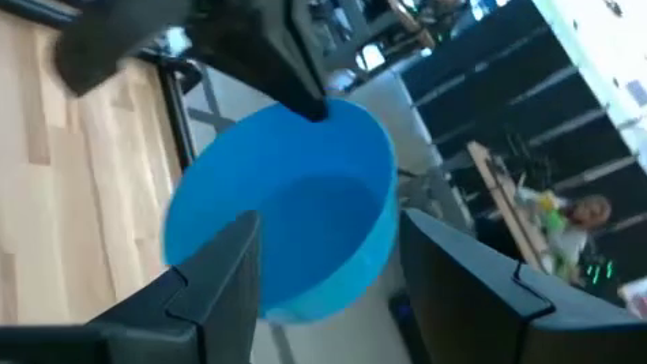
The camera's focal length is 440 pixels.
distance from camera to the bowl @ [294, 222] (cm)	24.0
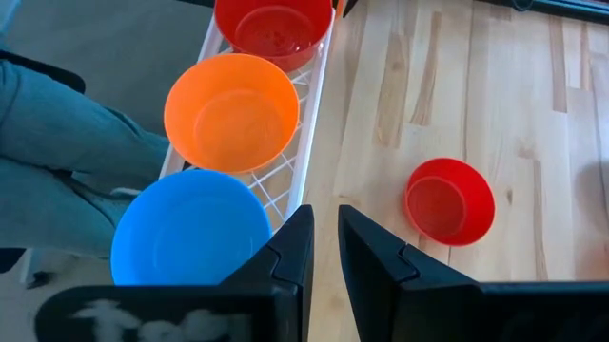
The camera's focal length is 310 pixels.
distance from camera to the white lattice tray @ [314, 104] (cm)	32.3
